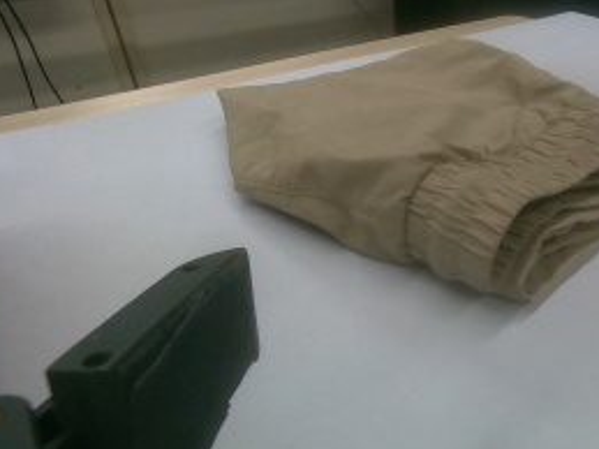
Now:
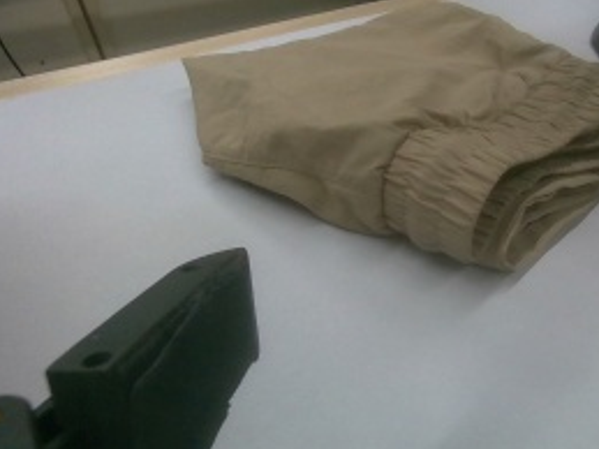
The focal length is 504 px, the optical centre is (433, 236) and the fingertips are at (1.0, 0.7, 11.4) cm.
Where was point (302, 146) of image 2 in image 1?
[329, 176]
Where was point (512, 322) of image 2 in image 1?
[528, 351]
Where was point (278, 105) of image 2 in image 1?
[308, 136]
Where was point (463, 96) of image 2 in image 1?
[484, 130]
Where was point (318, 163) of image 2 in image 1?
[344, 192]
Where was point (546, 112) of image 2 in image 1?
[564, 148]
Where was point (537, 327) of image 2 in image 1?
[553, 356]
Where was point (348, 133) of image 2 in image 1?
[374, 165]
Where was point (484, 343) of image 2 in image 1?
[501, 371]
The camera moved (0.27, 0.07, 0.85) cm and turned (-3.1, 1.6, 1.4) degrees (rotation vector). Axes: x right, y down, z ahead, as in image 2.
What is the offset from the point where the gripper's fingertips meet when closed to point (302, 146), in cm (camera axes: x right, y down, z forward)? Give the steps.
Same point in image 1: (329, 176)
Lens distortion: small
Corrected for the turn = (329, 176) rotated by (3.1, -1.6, -1.4) degrees = (312, 150)
Shift in x = 312 - 302 = 10 px
Pixels from centre = 312 - 433 = -121 px
Depth = (focal length * move right - pixels from centre * move ahead) / shift = (504 * 0.27 - (-121) * 0.85) / 10 = (136.08 - (-102.85)) / 10 = 238.93 / 10 = 23.9 cm
Right of the camera = (x - centre x) * depth / focal length = (302 - 433) * 23.9 / 504 = -6.2 cm
Down from the camera = (y - centre y) * depth / focal length = (146 - 236) * 23.9 / 504 = -4.3 cm
Offset = (right, down, depth) - fingertips = (-6.2, -4.3, 23.9) - (1.0, 0.7, 11.4) = (-7.2, -5.0, 12.5) cm
Between the fingers? no
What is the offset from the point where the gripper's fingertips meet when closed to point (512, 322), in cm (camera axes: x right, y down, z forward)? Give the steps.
Same point in image 1: (528, 351)
Lens distortion: small
Corrected for the turn = (528, 351) rotated by (3.1, -1.6, -1.4) degrees = (515, 320)
Shift in x = 515 - 512 = 3 px, too small to triangulate
Depth by eye: about 19.5 cm
Right of the camera = (x - centre x) * depth / focal length = (512 - 433) * 19.5 / 504 = 3.1 cm
Down from the camera = (y - centre y) * depth / focal length = (322 - 236) * 19.5 / 504 = 3.3 cm
Offset = (right, down, depth) - fingertips = (3.1, 3.3, 19.5) - (1.0, 0.7, 11.4) = (2.1, 2.6, 8.1) cm
Between the fingers? no
